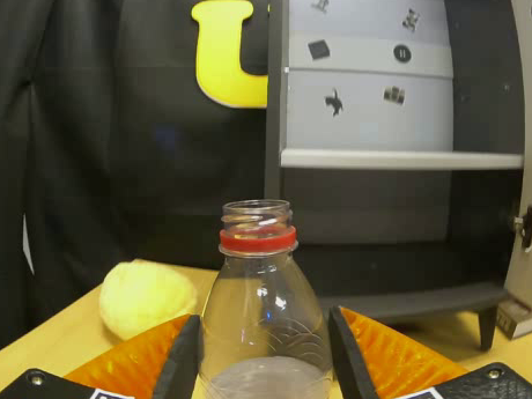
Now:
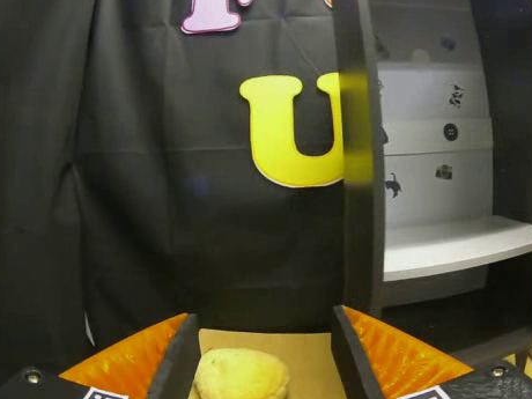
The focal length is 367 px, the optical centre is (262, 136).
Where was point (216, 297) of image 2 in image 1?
[149, 222]
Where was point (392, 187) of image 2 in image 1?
[333, 104]
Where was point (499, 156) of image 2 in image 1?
[448, 81]
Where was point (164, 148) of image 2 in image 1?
[115, 67]
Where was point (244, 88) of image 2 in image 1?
[196, 10]
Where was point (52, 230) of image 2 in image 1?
[3, 146]
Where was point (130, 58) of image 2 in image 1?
out of view
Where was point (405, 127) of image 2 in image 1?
[350, 43]
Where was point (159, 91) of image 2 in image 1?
[118, 15]
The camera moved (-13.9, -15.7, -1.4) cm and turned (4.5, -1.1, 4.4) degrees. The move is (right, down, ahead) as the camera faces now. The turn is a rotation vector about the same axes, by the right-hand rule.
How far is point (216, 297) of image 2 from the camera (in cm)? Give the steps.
In image 1: (149, 222)
Lens distortion: too large to triangulate
Depth: about 96.9 cm
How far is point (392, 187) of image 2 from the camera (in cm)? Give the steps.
In image 1: (333, 104)
Lens distortion: too large to triangulate
Depth: about 72.2 cm
